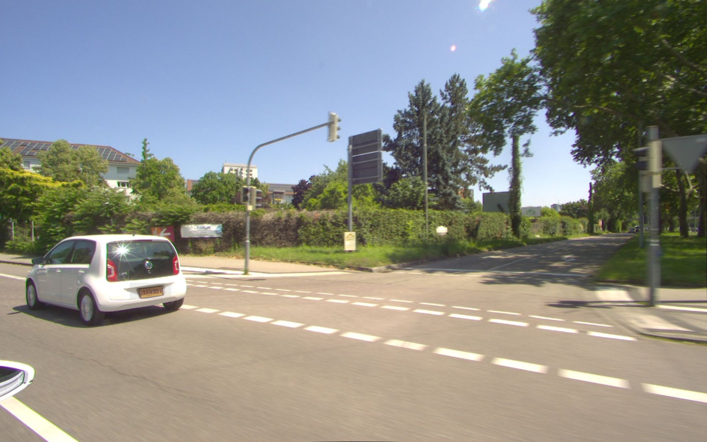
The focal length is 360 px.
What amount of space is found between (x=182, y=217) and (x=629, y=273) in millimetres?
19259

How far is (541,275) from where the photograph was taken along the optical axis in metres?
12.3

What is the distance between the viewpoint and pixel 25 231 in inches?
1094

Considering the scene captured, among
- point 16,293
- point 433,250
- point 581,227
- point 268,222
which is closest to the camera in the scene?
point 16,293

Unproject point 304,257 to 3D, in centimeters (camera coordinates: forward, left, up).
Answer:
(1671, 227, -132)

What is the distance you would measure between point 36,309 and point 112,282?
306cm

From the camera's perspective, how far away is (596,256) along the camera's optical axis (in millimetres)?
19375

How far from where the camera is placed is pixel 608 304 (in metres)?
7.73

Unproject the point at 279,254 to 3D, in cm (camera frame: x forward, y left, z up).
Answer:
(1762, 361, -125)

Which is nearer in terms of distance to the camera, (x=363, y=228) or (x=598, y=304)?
(x=598, y=304)

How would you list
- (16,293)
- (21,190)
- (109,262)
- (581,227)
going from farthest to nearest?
(581,227), (21,190), (16,293), (109,262)

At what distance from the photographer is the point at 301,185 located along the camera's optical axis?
3140 inches

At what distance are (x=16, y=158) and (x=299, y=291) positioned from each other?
65.5 metres

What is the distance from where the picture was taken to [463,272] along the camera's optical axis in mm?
13714

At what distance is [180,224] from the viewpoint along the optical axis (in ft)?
65.3

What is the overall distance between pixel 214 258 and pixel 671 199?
41175 millimetres

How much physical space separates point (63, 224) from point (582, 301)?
1007 inches

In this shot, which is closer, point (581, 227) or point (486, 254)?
point (486, 254)

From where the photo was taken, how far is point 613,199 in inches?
2437

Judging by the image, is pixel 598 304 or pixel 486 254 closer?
pixel 598 304

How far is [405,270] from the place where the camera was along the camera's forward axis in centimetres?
1454

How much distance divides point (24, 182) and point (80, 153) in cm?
3419

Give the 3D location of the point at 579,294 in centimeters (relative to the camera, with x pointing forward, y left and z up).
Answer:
(883, -551, -157)
